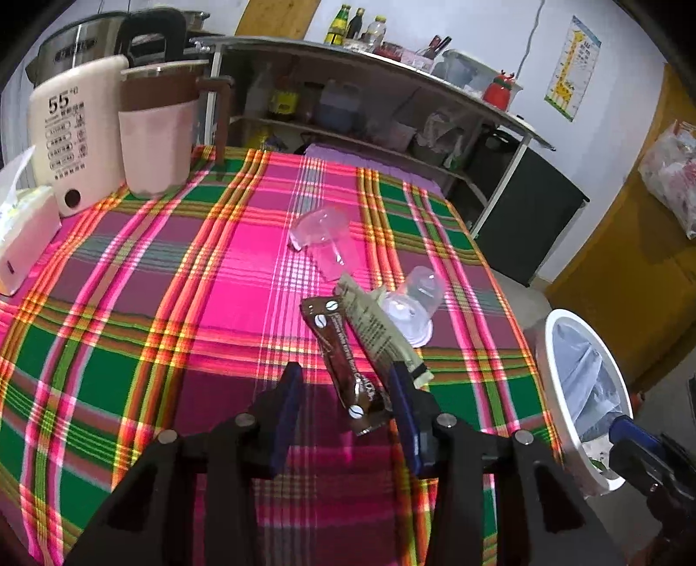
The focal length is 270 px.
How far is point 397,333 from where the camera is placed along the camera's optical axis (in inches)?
5.59

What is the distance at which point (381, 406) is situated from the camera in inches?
4.73

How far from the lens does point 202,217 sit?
200 millimetres

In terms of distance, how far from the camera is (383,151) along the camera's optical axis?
0.966 metres

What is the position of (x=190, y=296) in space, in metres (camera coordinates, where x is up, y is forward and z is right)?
(0.002, 0.150, -0.097)

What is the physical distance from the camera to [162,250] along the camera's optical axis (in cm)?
16.6

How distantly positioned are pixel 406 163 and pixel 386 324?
1.058m

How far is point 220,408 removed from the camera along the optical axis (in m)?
0.114

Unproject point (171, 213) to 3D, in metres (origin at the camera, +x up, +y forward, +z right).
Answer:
(0.077, 0.194, -0.154)

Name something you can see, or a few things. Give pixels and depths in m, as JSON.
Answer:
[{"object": "green sachet", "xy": [378, 330], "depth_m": 0.148}, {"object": "brown sachet", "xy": [345, 370], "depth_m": 0.135}]

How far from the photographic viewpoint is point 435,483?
114 millimetres

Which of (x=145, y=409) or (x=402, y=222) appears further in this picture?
(x=402, y=222)

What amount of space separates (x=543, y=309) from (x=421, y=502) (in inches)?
62.66

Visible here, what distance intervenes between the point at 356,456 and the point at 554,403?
177mm

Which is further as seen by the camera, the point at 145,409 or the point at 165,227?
the point at 165,227

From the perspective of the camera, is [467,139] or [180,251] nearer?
[180,251]

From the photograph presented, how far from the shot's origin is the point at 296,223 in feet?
0.586

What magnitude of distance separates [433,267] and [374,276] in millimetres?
68
